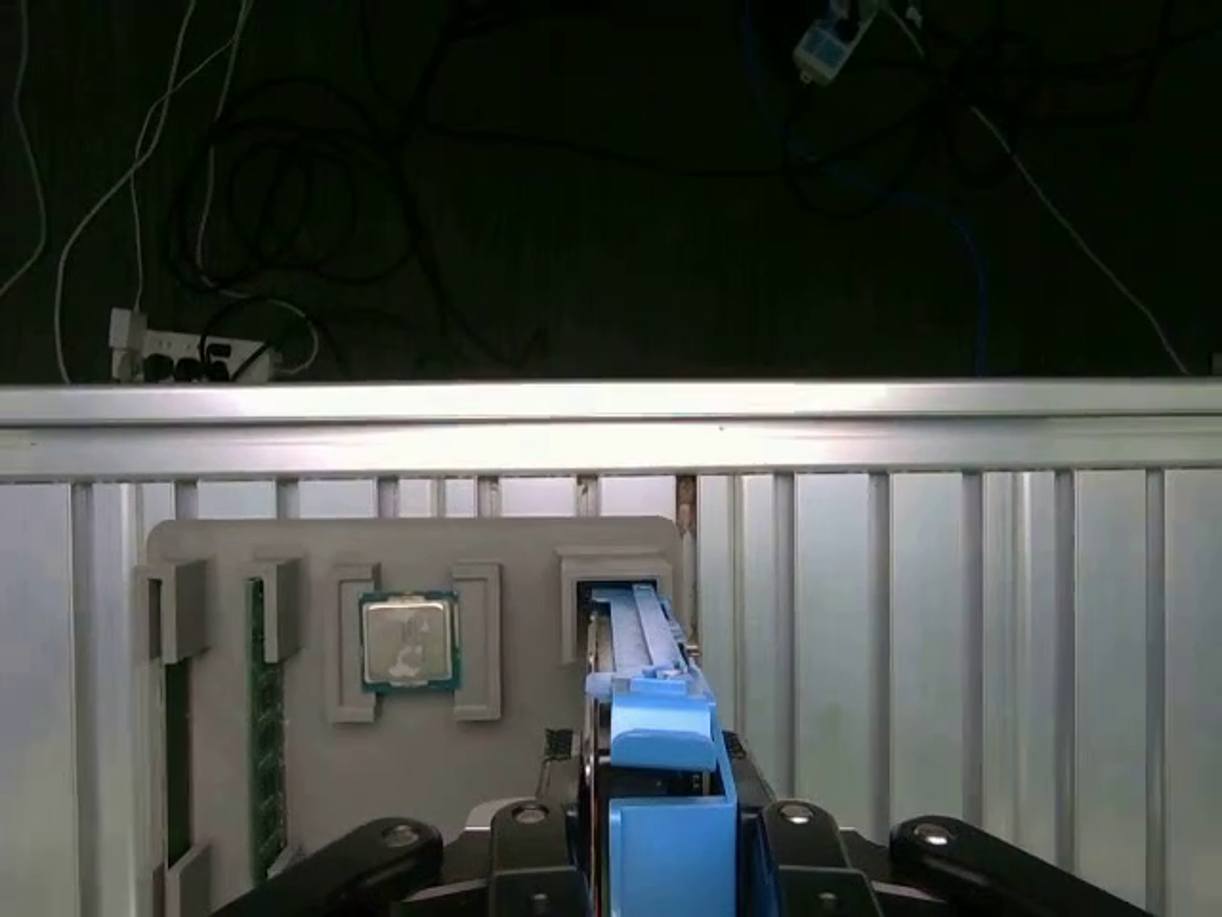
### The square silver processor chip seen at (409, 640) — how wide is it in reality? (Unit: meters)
around 0.035 meters

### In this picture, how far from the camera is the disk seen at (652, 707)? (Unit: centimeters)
around 13.9 centimeters

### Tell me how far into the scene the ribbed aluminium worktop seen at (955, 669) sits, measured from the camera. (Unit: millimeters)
around 312 millimeters

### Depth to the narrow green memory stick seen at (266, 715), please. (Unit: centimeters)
around 27.4 centimeters

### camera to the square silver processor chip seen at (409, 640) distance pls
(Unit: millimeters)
around 281 millimeters

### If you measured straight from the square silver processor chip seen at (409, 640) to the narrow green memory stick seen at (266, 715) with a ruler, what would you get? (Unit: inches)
around 2.3 inches

